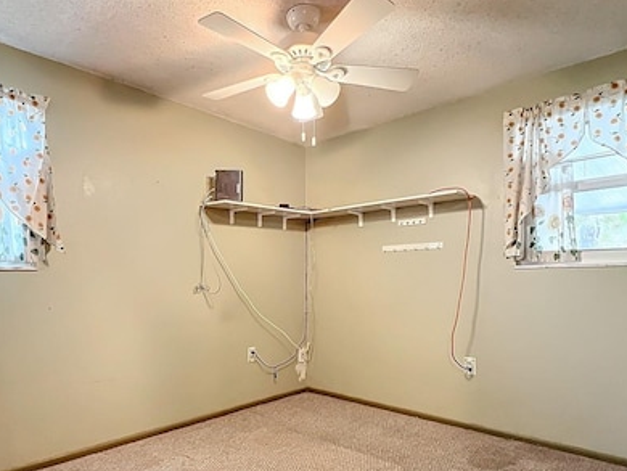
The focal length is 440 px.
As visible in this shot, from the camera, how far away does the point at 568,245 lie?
2886 millimetres

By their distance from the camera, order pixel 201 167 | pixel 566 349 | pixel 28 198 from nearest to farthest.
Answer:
pixel 28 198 → pixel 566 349 → pixel 201 167

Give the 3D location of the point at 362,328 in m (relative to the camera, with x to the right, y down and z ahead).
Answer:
(0.41, 0.83, 3.83)

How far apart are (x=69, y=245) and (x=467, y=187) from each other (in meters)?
2.72

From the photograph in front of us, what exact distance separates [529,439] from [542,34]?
2.43 m

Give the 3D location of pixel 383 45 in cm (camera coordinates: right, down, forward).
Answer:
(37, -104, 263)

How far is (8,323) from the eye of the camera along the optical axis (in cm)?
228

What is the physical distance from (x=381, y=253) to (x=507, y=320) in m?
1.10

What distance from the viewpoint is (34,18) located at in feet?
7.23

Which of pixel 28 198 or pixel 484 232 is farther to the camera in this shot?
pixel 484 232

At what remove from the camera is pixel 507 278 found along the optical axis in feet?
10.2

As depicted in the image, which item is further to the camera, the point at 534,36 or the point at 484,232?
the point at 484,232

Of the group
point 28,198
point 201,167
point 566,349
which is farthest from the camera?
point 201,167

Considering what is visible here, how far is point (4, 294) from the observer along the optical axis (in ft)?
7.45

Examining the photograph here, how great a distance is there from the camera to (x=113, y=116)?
2886mm

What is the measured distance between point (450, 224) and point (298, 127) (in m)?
1.54

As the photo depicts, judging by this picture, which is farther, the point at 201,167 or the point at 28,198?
the point at 201,167

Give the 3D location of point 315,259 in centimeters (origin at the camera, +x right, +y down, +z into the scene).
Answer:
(0, 25, 424)

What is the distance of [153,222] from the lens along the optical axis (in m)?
3.05

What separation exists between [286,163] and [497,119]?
1799 mm

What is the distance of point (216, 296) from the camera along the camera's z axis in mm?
3428

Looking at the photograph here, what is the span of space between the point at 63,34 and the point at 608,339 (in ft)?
11.5

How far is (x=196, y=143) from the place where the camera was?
11.2 feet
